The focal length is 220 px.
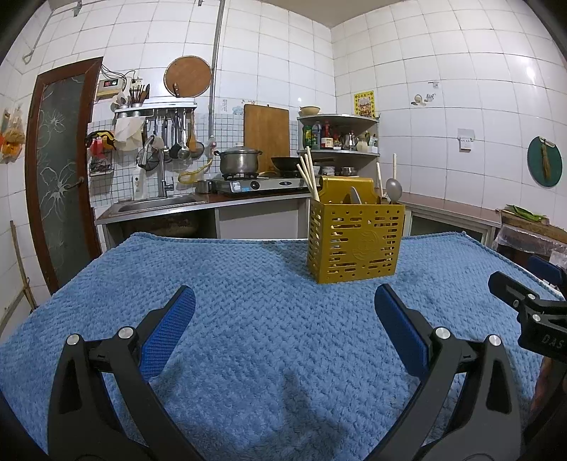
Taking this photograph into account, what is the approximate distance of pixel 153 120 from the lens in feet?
3.84

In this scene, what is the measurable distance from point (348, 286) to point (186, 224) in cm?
94.8

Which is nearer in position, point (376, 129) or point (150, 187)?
point (150, 187)

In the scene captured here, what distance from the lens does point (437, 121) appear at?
1259 mm

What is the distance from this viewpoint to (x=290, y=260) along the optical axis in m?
0.42

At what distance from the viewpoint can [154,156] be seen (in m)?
1.22

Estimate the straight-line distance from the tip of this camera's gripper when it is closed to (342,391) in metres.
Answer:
0.13

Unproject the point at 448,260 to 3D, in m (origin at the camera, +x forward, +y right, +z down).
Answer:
(0.397, 0.382, 0.078)

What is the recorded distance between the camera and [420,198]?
4.366ft

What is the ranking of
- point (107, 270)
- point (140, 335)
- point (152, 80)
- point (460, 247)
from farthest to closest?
point (152, 80) > point (460, 247) > point (107, 270) > point (140, 335)

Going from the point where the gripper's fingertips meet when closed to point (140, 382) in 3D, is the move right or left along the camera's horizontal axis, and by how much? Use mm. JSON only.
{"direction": "left", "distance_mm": 43}

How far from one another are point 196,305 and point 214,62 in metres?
1.75

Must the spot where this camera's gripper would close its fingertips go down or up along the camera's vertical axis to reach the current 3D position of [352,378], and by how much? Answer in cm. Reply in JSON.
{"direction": "down", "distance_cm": 10.9}

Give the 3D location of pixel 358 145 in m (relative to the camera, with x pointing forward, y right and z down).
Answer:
(1.738, 0.648, -0.701)

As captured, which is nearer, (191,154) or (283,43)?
(191,154)

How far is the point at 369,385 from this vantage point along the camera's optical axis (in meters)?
0.15

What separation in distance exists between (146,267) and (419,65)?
2185 millimetres

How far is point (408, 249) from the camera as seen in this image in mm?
469

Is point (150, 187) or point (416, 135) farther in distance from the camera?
point (416, 135)

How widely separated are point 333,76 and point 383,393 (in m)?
2.61

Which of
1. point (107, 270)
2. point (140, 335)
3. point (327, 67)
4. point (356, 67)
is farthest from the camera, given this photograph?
point (327, 67)

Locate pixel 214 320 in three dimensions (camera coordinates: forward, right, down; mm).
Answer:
(245, -85, 117)

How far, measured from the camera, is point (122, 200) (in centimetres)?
117.2

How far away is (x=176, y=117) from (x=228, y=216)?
2.671 feet

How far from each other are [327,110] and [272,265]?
2.13m

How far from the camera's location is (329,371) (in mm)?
176

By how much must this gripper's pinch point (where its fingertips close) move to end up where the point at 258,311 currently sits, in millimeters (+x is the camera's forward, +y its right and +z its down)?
(138, -32, 76)
